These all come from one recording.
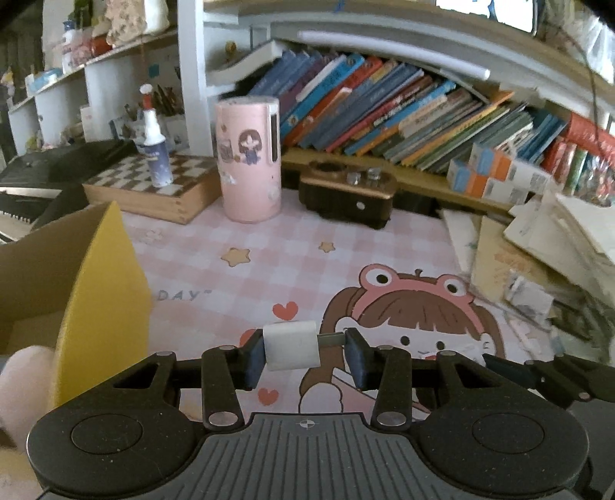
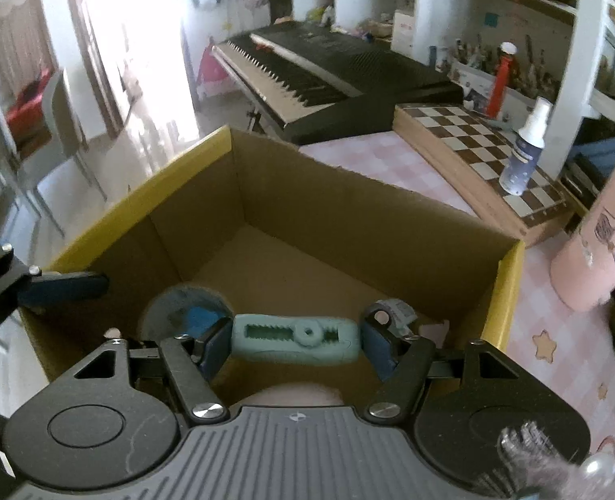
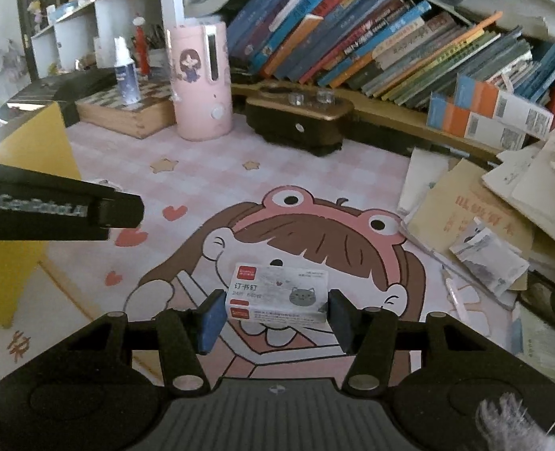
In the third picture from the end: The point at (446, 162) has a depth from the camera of four hundred forty-one millimetres.
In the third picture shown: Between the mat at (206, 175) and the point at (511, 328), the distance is three hundred thirty-eight millimetres.
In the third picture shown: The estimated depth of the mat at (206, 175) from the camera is three hundred thirty-one millimetres.
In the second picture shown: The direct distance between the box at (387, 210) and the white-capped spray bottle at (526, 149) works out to two hundred one millimetres.
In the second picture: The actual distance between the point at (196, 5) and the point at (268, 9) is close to five hundred sixty-four millimetres.
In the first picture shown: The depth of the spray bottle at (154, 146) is three hundred thirty-three millimetres.
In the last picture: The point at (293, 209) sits two hundred eighty-one millimetres from the camera.
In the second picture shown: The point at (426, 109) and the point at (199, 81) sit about two thousand two hundred eighty-two millimetres from each other.
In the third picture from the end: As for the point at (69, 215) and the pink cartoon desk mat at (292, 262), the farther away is the pink cartoon desk mat at (292, 262).
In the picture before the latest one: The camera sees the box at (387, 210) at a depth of one hundred ninety-three millimetres.
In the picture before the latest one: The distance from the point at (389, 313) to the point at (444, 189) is two hundred twenty-eight millimetres.
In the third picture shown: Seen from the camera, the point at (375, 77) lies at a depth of four hundred eighteen millimetres.
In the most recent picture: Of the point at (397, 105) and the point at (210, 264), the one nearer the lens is the point at (210, 264).
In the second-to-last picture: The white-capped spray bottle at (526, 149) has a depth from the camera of two hundred forty-one millimetres.
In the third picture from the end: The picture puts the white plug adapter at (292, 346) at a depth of one hundred thirty-five millimetres.
